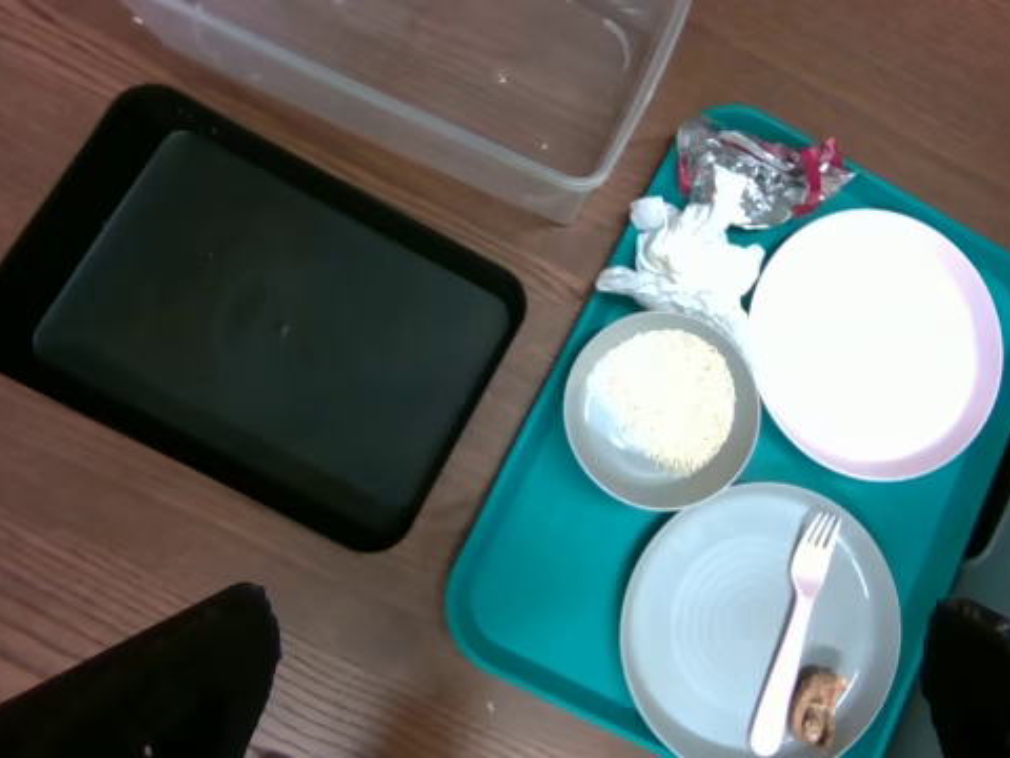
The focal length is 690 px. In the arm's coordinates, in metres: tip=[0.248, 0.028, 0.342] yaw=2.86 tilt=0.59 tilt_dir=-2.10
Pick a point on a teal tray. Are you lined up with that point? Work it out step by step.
Teal tray: pixel (560, 537)
Where the gripper would land: (510, 496)
Gap right in the image ≈ 0.033 m
Gap up in the image ≈ -0.027 m
Image right, in the arm's axes = (cos(yaw), sin(yaw)) = (cos(2.86), sin(2.86)) = (-0.961, 0.278)
Image up, in the arm's axes = (-sin(yaw), cos(yaw)) = (-0.278, -0.961)
Move = gap right · image right + gap up · image up = 0.033 · (-0.961, 0.278) + (-0.027) · (-0.278, -0.961) = (-0.024, 0.035) m
Target = tip + move = (0.248, 0.028) + (-0.024, 0.035) = (0.224, 0.063) m
Length of the move = √((-0.024)² + 0.035²) = 0.042 m
Lined up (within 0.02 m)? 0.042 ≥ 0.02, so no
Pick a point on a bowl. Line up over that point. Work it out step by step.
Bowl: pixel (621, 470)
Where the gripper would land: (510, 496)
Gap right in the image ≈ 0.070 m
Gap up in the image ≈ 0.016 m
Image right, in the arm's axes = (cos(yaw), sin(yaw)) = (cos(2.86), sin(2.86)) = (-0.961, 0.278)
Image up, in the arm's axes = (-sin(yaw), cos(yaw)) = (-0.278, -0.961)
Move = gap right · image right + gap up · image up = 0.070 · (-0.961, 0.278) + 0.016 · (-0.278, -0.961) = (-0.072, 0.004) m
Target = tip + move = (0.248, 0.028) + (-0.072, 0.004) = (0.176, 0.032) m
Length of the move = √((-0.072)² + 0.004²) = 0.072 m
Lined up before moving (within 0.02 m)? 0.072 ≥ 0.02, so no
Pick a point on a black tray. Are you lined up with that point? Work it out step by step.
Black tray: pixel (217, 302)
Where the gripper would land: (510, 496)
Gap right in the image ≈ -0.185 m
Gap up in the image ≈ 0.118 m
Image right, in the arm's axes = (cos(yaw), sin(yaw)) = (cos(2.86), sin(2.86)) = (-0.961, 0.278)
Image up, in the arm's axes = (-sin(yaw), cos(yaw)) = (-0.278, -0.961)
Move = gap right · image right + gap up · image up = -0.185 · (-0.961, 0.278) + 0.118 · (-0.278, -0.961) = (0.145, -0.165) m
Target = tip + move = (0.248, 0.028) + (0.145, -0.165) = (0.393, -0.137) m
Length of the move = √(0.145² + (-0.165)²) = 0.220 m
Lined up (within 0.02 m)? 0.220 ≥ 0.02, so no
